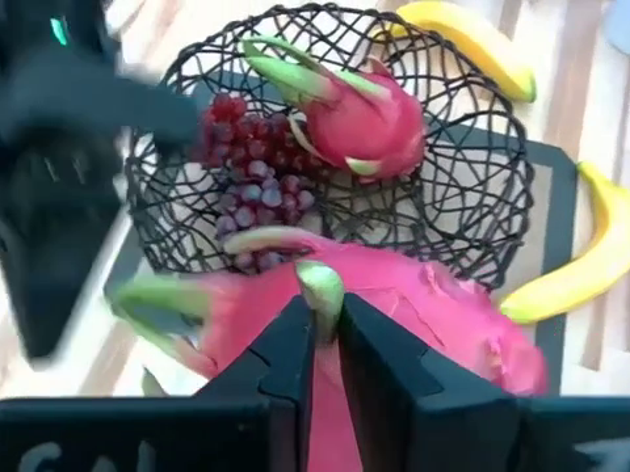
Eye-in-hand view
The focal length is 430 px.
> Quick check: is the end effector to the right of the fruit at column 583, row 279? (Y/N)
N
> In this image, would the fruit at column 583, row 279 be right or left of the basket at column 445, row 214?
right
> If the gripper moves 20 centimeters forward, will its fingertips undershoot the basket at column 445, row 214? (Y/N)
Y
